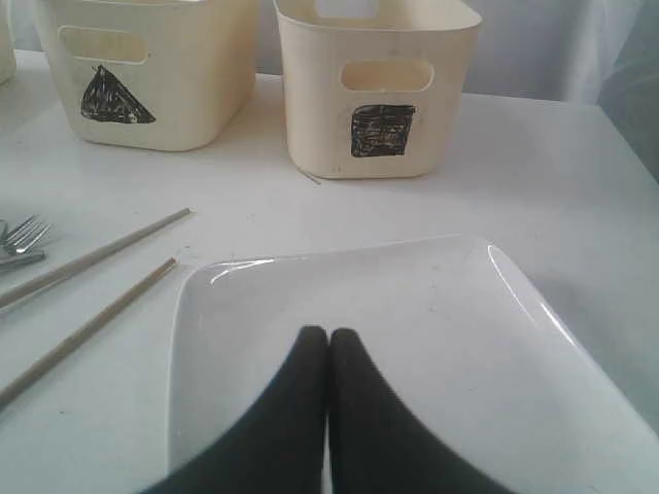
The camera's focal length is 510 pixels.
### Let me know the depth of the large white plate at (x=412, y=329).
Around 35 cm.

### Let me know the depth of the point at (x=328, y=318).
Around 35 cm.

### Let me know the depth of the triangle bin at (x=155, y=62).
Around 47 cm.

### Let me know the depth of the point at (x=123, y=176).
Around 51 cm.

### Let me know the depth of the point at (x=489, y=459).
Around 27 cm.

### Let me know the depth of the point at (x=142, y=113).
Around 51 cm.

